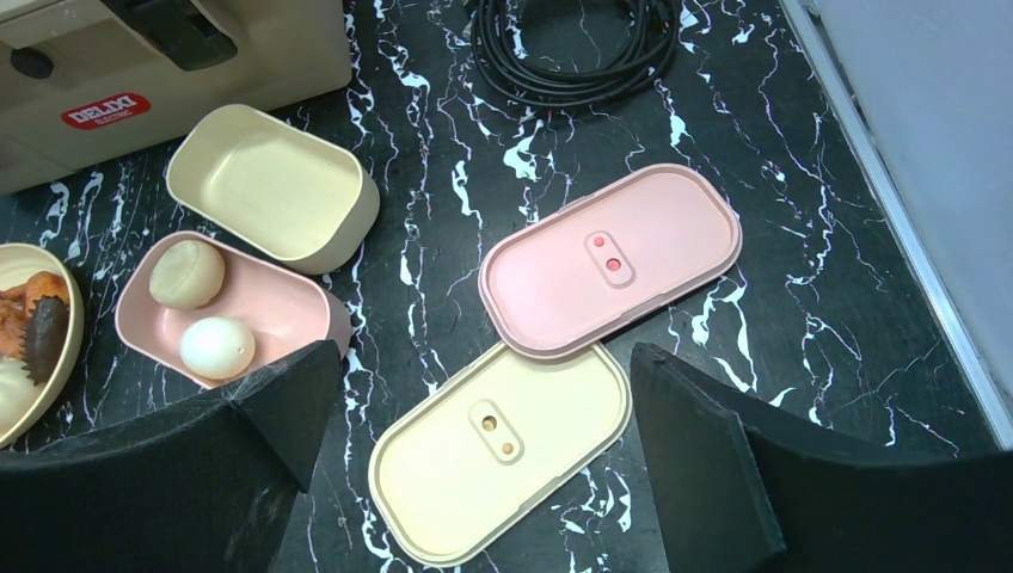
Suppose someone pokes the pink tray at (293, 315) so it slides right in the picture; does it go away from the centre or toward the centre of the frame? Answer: toward the centre
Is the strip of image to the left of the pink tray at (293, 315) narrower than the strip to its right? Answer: yes
